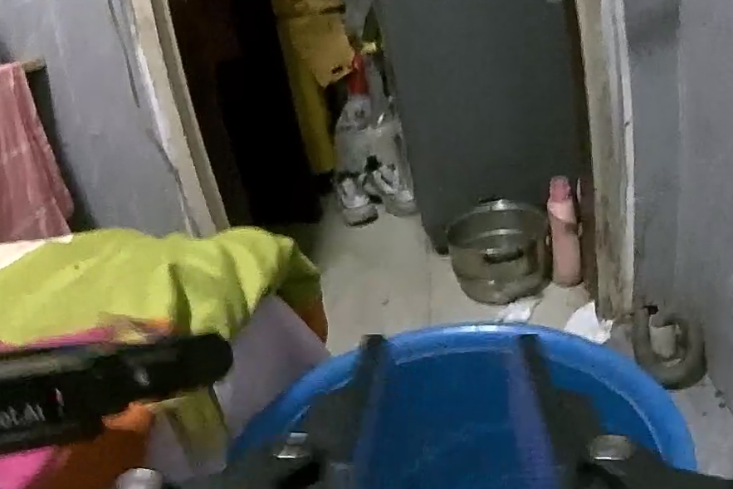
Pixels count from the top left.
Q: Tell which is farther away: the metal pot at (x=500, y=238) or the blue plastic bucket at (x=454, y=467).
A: the metal pot
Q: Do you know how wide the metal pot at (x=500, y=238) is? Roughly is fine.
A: 8 in
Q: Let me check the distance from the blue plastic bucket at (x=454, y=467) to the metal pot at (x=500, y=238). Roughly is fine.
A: 28 in
